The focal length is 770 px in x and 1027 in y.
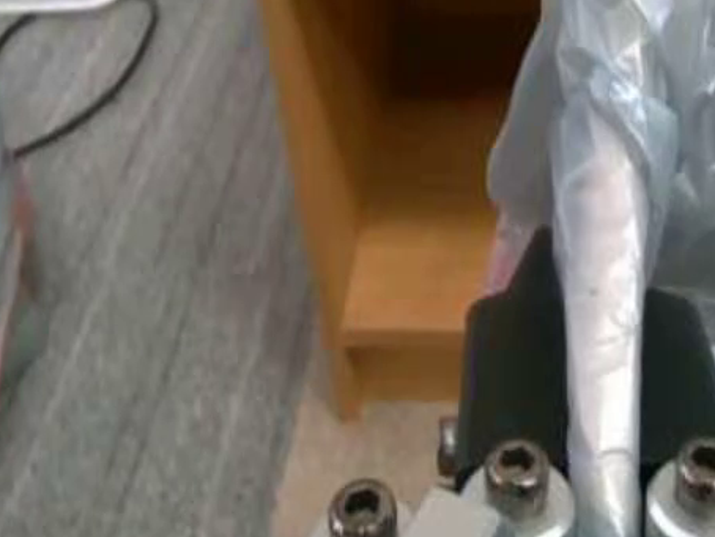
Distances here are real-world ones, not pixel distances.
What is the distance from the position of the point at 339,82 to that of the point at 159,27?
0.457 metres

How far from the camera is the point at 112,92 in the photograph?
2.672 feet

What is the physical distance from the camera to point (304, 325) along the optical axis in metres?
0.596

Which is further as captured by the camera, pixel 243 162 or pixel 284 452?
pixel 243 162

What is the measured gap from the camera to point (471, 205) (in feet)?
1.770

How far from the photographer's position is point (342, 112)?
1.600 ft

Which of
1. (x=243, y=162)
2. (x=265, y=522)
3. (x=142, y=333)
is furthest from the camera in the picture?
(x=243, y=162)

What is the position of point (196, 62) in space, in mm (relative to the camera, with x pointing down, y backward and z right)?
(-158, -827, -160)

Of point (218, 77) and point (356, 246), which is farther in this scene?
point (218, 77)

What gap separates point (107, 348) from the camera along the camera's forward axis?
614mm

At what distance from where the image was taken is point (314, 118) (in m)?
0.426

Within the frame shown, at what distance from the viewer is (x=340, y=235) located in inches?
19.40

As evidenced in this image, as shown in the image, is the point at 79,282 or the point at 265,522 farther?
the point at 79,282

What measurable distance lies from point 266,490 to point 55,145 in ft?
1.267

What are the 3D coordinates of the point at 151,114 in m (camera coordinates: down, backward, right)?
(-0.111, -0.784, -0.192)

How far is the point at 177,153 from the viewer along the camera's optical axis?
2.433 feet

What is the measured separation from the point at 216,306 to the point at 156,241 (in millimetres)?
87

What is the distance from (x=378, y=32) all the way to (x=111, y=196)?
0.899ft

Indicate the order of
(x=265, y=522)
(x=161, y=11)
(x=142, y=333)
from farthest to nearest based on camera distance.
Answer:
(x=161, y=11)
(x=142, y=333)
(x=265, y=522)

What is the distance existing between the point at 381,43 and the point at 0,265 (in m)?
0.291

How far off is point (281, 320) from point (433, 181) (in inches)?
5.57

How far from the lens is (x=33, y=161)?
0.764 m

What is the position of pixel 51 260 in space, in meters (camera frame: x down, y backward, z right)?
(-0.005, -0.680, -0.244)
